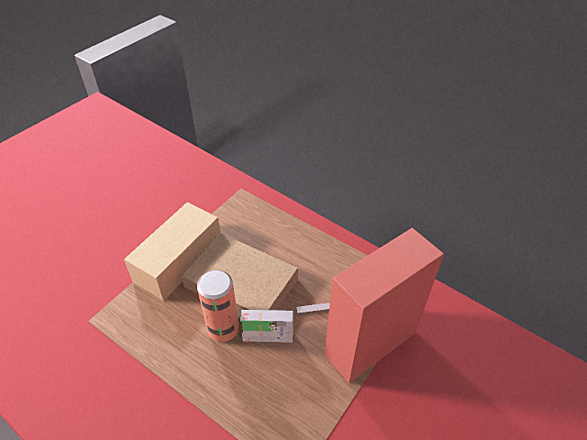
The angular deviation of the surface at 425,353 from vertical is 90 deg.
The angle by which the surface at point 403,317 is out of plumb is 0 deg.
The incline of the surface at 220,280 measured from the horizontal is 0 deg.
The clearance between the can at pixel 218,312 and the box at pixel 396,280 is 15 centimetres.
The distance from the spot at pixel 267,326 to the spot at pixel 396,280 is 24 centimetres.
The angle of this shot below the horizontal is 47 deg.
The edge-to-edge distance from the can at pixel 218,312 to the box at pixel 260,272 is 1 centimetre.
